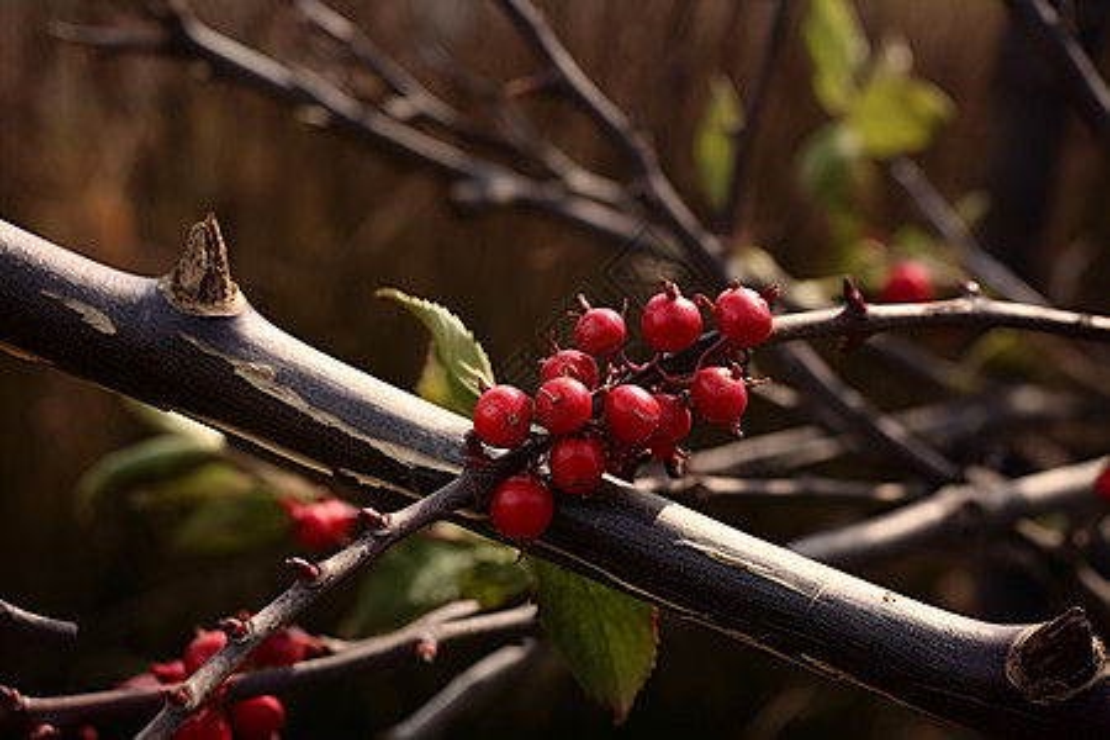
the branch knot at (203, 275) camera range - 215 mm
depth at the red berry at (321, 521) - 303 mm
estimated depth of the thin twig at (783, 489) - 325 mm
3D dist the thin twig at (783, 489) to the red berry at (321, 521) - 91 mm
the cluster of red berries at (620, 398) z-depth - 216 mm
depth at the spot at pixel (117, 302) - 216 mm
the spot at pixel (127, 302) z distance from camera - 216 mm
